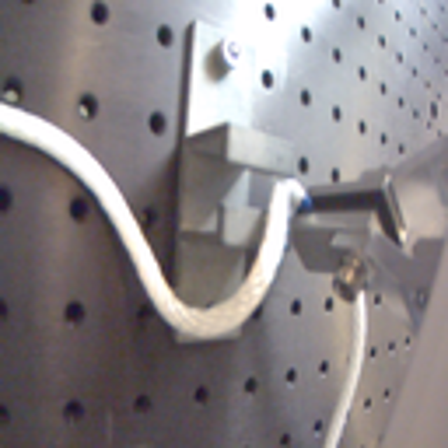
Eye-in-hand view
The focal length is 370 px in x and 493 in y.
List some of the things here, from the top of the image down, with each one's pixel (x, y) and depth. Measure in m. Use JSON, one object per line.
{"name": "metal screw", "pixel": [229, 50], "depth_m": 0.132}
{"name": "metal bracket", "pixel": [218, 225], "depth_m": 0.106}
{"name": "thin white cord", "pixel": [201, 323], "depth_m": 0.111}

